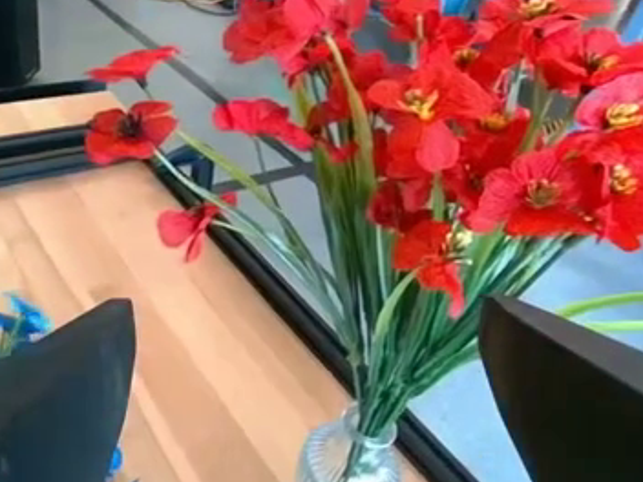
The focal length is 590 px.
Operator: How far from the spot at pixel column 437, row 94 is the spot at pixel column 278, row 378? (in centimeters) Number only.
Robot: 34.3
Operator: Where along the depth axis is the spot at pixel column 278, row 378, counting from the camera? (in centimeters) Number only.
Robot: 49.5
Operator: How far is the spot at pixel column 181, row 161 from where the picture was taken? (in centimeters) Number only.
Robot: 68.7
Operator: Compute the norm of the vector from the spot at pixel column 181, row 161 to the spot at pixel column 430, row 50. (in centimeters) Number only.
Robot: 51.4
